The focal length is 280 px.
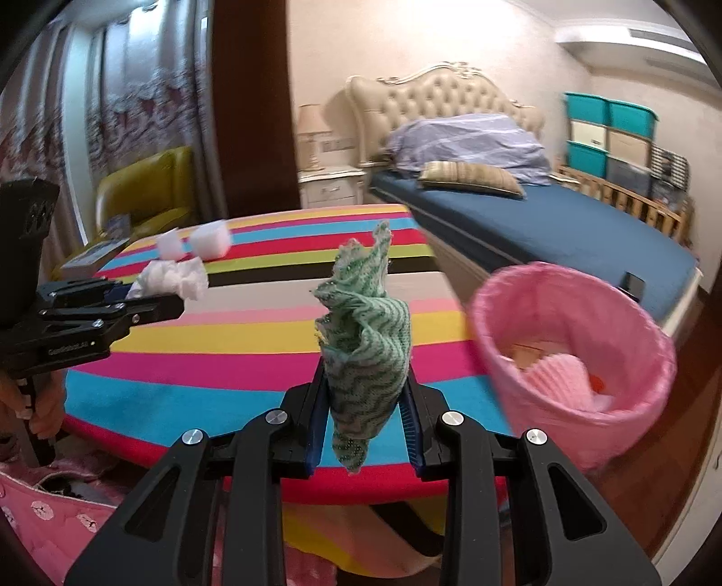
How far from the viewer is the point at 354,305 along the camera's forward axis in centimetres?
9.0

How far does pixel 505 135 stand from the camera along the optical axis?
5.162 feet

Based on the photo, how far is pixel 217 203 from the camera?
5.597 ft

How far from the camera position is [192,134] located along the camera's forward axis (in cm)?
141.5

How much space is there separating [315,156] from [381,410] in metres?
2.091

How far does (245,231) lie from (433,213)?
0.949 meters

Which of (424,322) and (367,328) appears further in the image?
(424,322)

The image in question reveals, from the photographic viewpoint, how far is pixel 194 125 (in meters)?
1.382

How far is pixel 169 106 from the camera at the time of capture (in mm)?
1252

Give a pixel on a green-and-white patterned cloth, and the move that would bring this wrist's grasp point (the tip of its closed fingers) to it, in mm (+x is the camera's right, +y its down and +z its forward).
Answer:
[366,338], offset (0, -24, -43)

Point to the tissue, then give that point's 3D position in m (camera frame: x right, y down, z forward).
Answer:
[174,277], at (-0.132, -0.014, 0.161)

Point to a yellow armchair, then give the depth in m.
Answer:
(149, 189), 1.275 m

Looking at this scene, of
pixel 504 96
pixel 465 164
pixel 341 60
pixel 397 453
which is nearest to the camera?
pixel 397 453

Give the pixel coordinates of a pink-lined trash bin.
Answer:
(632, 343)

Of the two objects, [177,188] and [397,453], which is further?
[177,188]

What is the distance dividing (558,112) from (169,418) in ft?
12.861

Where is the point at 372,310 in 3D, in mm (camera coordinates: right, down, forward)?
(3, 4, 90)

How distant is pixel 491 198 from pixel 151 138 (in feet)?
7.498

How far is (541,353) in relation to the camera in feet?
1.127

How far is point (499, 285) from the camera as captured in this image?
0.297 meters

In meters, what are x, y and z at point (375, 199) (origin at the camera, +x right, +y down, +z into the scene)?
(0.085, -0.716, 1.940)
